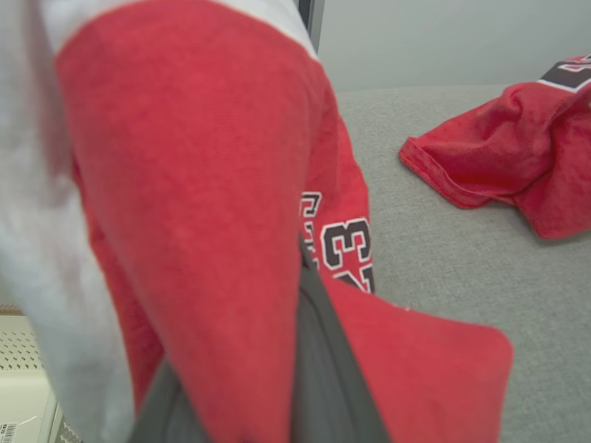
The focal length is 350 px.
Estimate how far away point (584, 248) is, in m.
0.234
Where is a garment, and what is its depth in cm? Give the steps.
Position in the image: (583, 147)
Edges: (531, 82), (589, 228)
Size in the image = sqrt((589 - 531)^2 + (228 - 82)^2) = 157 px
Physical size ≈ 10.1 cm
Depth = focal length * physical size / size in the image = 350 * 10.1 / 157 = 22.5 cm
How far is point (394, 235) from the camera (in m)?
0.256
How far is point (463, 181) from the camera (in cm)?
26.8
